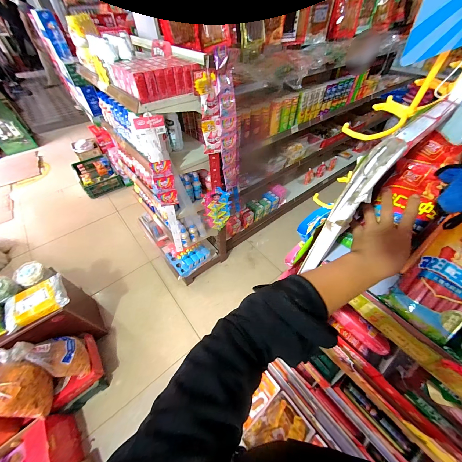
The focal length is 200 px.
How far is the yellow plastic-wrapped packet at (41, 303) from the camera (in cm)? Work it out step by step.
Opposite edges: (4, 319), (64, 288)
Real size ≈ 34.4 cm
Apparent size = √((64 - 4)² + (319 - 288)²) = 68 px
Distance from the camera = focal length · real size / apparent size = 200 · 34.4 / 68 = 101.2 cm
